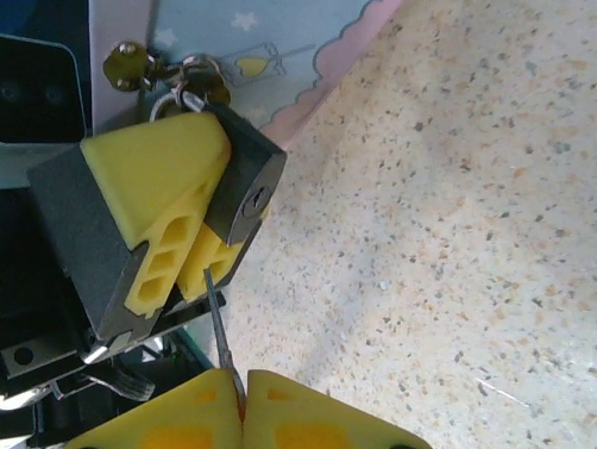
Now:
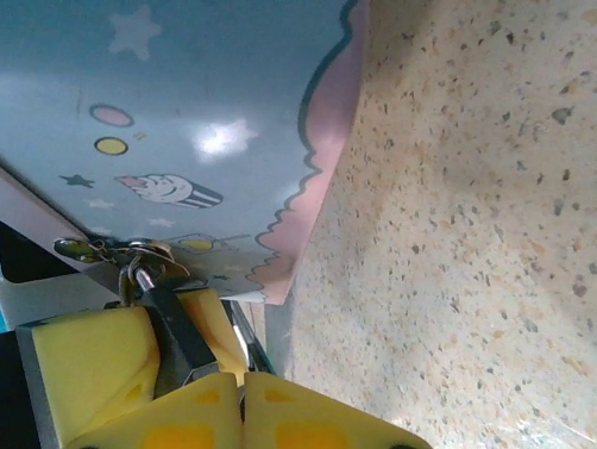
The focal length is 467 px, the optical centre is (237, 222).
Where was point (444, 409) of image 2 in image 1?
[438, 282]
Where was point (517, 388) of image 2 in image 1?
[538, 219]
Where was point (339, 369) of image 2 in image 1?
[294, 302]
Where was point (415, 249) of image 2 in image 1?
[418, 127]
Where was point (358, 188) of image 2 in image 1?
[346, 92]
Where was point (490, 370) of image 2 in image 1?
[505, 215]
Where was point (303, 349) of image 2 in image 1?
[244, 301]
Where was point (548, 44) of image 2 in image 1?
out of view
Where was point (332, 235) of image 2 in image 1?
[303, 156]
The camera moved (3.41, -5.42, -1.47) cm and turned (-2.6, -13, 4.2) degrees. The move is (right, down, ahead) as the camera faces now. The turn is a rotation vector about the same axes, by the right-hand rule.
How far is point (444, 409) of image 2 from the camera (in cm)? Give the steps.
Same point in image 1: (438, 282)
Lens distortion: small
Corrected for the turn = (438, 282) rotated by (2.6, 13, -4.2) degrees = (582, 246)
Shift in y = 246 - 409 = -163 px
Pixels from centre = 246 - 222 = 24 px
Depth = (focal length * move down - pixels from centre * move ahead) / shift = (467 * (-5.42) - 24 * (-1.47)) / (-163) = (-2531.14 - (-35.28)) / (-163) = -2495.86 / (-163) = 15.3 cm
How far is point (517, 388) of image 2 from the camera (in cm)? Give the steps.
Same point in image 1: (538, 219)
Lens distortion: small
Corrected for the turn = (538, 219) rotated by (2.6, 13, -4.2) degrees = (716, 164)
Shift in y = 164 - 388 = -224 px
Pixels from centre = 164 - 222 = -58 px
Depth = (focal length * move down - pixels from centre * move ahead) / shift = (467 * (-5.42) - (-58) * (-1.47)) / (-224) = (-2531.14 - 85.26) / (-224) = -2616.4 / (-224) = 11.7 cm
